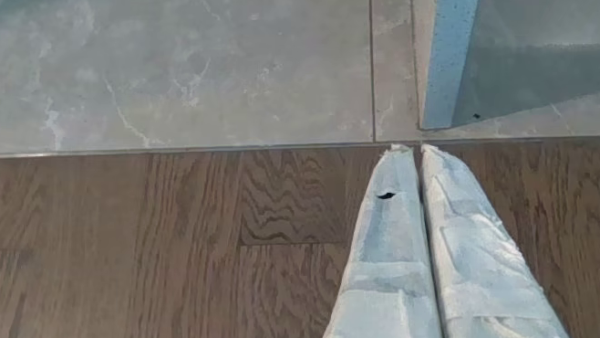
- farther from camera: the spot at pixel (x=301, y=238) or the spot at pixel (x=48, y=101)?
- the spot at pixel (x=48, y=101)
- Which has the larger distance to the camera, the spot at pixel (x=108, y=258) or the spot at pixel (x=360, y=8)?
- the spot at pixel (x=360, y=8)
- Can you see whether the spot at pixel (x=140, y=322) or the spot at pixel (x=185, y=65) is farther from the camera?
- the spot at pixel (x=185, y=65)
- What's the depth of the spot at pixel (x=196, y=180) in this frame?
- ~32.3 in
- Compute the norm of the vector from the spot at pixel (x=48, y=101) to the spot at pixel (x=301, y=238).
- ~17.1 in
